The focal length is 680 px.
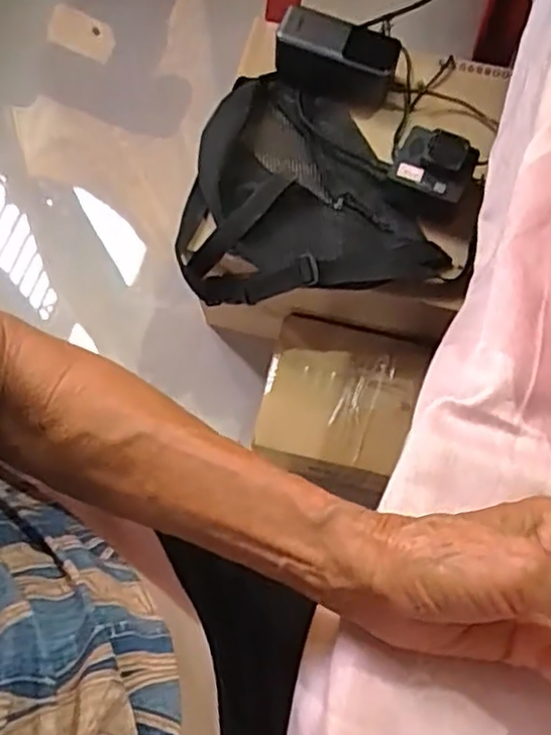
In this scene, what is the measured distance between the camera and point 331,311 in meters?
0.772

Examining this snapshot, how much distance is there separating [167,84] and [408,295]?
1.145 metres

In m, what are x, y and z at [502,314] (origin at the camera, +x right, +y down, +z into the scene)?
(0.124, -0.029, 0.366)

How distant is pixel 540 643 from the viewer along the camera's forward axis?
10.82 inches

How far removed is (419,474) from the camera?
1.076 ft

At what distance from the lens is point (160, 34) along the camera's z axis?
1.480 meters

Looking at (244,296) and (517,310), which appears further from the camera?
(244,296)

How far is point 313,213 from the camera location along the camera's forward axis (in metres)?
0.761

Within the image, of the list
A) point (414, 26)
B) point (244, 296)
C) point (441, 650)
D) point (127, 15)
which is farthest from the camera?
point (127, 15)

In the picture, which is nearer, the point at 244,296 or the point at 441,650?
the point at 441,650

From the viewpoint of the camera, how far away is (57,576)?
31.0 cm

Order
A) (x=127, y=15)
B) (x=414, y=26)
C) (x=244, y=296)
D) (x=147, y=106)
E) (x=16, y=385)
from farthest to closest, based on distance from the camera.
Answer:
(x=147, y=106)
(x=127, y=15)
(x=414, y=26)
(x=244, y=296)
(x=16, y=385)

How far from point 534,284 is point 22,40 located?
1.400 m

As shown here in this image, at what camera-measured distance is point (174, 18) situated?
1.441 m

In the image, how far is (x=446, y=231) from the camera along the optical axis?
0.740 metres

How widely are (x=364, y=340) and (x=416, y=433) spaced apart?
0.449m

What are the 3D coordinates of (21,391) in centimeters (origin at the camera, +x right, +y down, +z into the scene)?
(-11.9, 1.2, 33.0)

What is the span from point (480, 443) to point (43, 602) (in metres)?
0.216

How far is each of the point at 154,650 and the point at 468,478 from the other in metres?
0.169

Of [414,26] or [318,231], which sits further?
[414,26]

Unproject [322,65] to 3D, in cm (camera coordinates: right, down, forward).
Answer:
(5.4, -33.9, 78.9)

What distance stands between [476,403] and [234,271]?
43.9cm

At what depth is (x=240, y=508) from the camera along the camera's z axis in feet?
0.996
